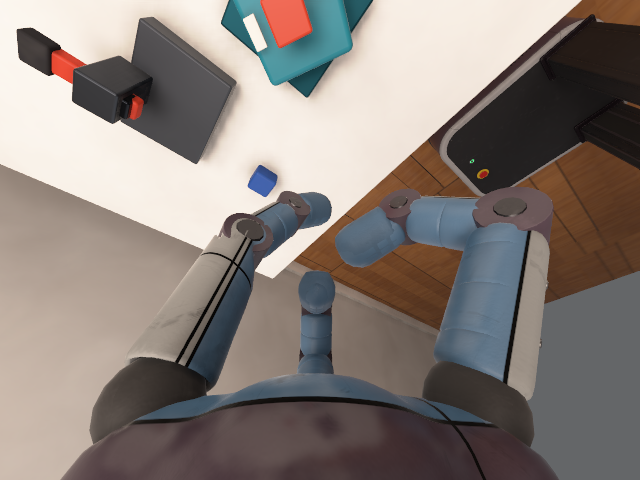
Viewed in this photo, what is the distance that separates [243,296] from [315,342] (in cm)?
7.4

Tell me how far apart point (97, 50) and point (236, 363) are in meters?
1.295

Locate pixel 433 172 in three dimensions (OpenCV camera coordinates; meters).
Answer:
(0.644, -0.383, 1.369)

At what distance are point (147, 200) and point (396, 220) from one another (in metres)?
0.710

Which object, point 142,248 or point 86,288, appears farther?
point 142,248

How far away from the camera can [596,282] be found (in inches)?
83.84

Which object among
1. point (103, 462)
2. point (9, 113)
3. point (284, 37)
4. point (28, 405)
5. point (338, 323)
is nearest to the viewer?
point (103, 462)

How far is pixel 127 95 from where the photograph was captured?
0.343 m

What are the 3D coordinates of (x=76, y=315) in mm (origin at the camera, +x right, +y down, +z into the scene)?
(-993, 308, 984)

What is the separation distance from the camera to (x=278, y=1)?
25.4 cm

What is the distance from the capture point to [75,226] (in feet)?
3.785

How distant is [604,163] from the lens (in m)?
1.326

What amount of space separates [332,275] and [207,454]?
81.37 inches

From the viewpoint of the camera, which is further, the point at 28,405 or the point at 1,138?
the point at 28,405

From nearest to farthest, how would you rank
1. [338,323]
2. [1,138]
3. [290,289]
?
1. [1,138]
2. [290,289]
3. [338,323]

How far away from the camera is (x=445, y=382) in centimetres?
4.8

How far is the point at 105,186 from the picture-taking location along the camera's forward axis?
0.586 m

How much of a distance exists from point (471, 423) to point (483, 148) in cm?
124.7

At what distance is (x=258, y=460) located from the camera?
24 millimetres

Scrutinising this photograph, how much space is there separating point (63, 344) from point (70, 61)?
1.086 m

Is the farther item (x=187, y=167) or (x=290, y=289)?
(x=290, y=289)

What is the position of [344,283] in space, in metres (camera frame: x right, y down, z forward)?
(0.219, 0.389, 2.155)

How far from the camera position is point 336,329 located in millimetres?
1850
